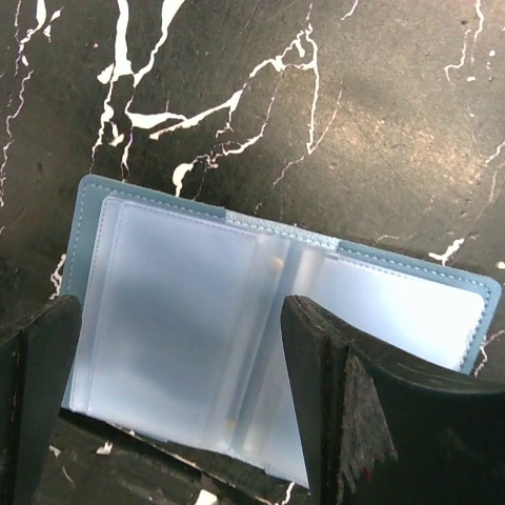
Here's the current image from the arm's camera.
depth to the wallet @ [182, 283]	16 cm
